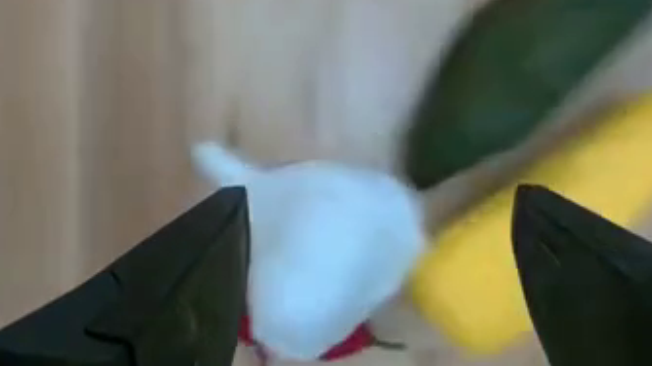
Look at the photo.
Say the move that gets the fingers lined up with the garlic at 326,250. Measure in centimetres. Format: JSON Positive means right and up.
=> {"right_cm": -1.0, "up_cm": -3.5}
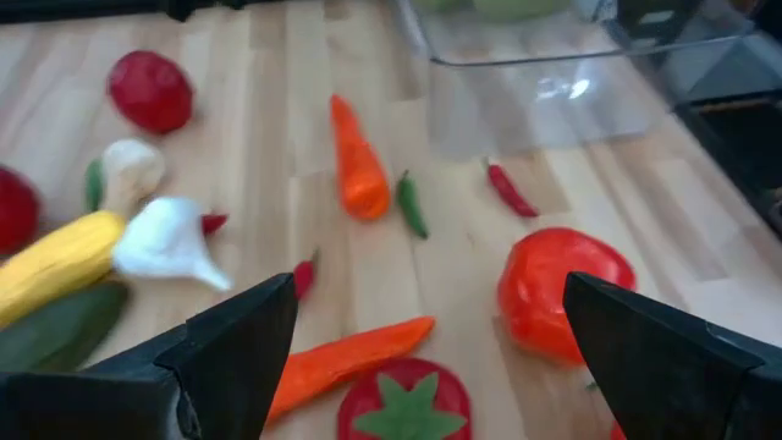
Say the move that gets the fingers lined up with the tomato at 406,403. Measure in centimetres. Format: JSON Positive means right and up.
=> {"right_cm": -0.5, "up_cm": -8.0}
